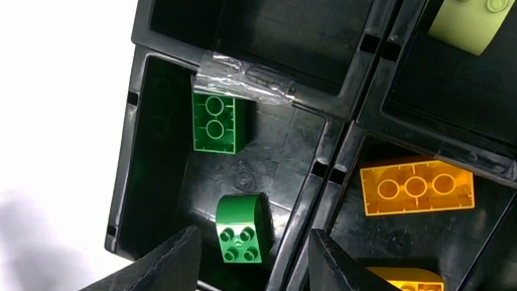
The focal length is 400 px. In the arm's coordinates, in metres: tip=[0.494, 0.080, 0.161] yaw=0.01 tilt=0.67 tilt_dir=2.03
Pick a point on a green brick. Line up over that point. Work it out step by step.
Green brick: at (217, 116)
Spot straight below the gripper: (297, 191)
Error right in the image ≈ -0.071 m
Error up in the image ≈ 0.032 m
Image right, in the arm's axes = (cos(yaw), sin(yaw)) = (cos(0.01), sin(0.01)) = (1.000, 0.010)
Image up, in the arm's axes = (-sin(yaw), cos(yaw)) = (-0.010, 1.000)
Move = error right · image right + error up · image up = -0.071 · (1.000, 0.010) + 0.032 · (-0.010, 1.000) = (-0.071, 0.031) m
Goal = tip + move = (0.494, 0.080) + (-0.071, 0.031) = (0.423, 0.111) m
Distance to move = √((-0.071)² + 0.031²) = 0.077 m
Lined up before the move (within 0.02 m)? 0.077 ≥ 0.02, so no
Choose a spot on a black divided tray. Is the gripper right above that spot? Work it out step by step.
Black divided tray: at (497, 113)
Spot straight below the gripper: (297, 191)
Error right in the image ≈ 0.100 m
Error up in the image ≈ 0.038 m
Image right, in the arm's axes = (cos(yaw), sin(yaw)) = (cos(0.01), sin(0.01)) = (1.000, 0.010)
Image up, in the arm's axes = (-sin(yaw), cos(yaw)) = (-0.010, 1.000)
Move = error right · image right + error up · image up = 0.100 · (1.000, 0.010) + 0.038 · (-0.010, 1.000) = (0.100, 0.039) m
Goal = tip + move = (0.494, 0.080) + (0.100, 0.039) = (0.594, 0.119) m
Distance to move = √(0.100² + 0.039²) = 0.107 m
Lined up (within 0.02 m)? 0.107 ≥ 0.02, so no
